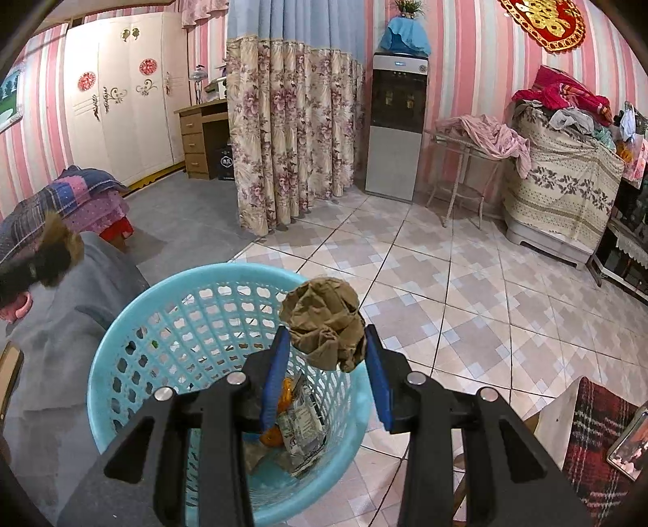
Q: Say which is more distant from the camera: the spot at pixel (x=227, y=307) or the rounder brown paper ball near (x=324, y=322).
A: spot at pixel (x=227, y=307)
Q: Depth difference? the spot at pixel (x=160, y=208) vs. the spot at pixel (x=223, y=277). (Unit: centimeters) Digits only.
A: 136.2
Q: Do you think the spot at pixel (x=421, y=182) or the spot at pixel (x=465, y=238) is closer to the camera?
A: spot at pixel (x=465, y=238)
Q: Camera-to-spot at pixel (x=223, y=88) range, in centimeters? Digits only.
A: 176.0
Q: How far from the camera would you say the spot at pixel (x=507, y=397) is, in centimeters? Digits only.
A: 54.9
